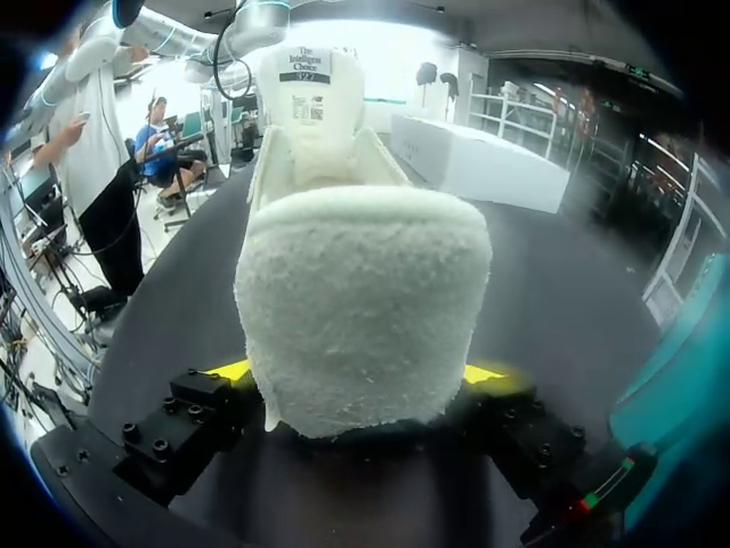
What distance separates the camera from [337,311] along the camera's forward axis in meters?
0.052

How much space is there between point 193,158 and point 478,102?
4.889 metres

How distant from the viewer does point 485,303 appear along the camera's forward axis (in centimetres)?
17.5

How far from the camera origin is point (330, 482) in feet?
0.266

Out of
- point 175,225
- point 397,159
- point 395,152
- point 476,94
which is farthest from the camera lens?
point 476,94

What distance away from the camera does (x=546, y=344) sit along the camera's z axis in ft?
0.464

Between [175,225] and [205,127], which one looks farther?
[175,225]

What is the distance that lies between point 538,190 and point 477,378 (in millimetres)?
432

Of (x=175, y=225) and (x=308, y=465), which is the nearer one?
(x=308, y=465)

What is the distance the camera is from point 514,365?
0.427ft

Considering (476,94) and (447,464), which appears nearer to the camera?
(447,464)

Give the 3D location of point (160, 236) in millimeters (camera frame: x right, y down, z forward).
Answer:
(-1746, -358, 1590)

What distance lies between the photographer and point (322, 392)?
2.37 inches

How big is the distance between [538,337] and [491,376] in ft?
0.379

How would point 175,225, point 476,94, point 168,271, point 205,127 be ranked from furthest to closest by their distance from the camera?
point 476,94 > point 175,225 > point 205,127 > point 168,271

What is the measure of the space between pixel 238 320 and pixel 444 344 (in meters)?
0.141

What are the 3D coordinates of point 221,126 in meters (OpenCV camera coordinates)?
(-1.102, -1.231, 1.450)

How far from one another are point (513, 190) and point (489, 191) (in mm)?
53

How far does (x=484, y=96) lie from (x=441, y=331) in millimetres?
5195

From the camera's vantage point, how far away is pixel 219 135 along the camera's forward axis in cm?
148.6

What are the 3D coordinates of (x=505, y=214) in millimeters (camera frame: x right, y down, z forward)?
(232, -99, 316)

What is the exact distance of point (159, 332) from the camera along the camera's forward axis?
0.444 ft

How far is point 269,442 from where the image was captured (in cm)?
9.4
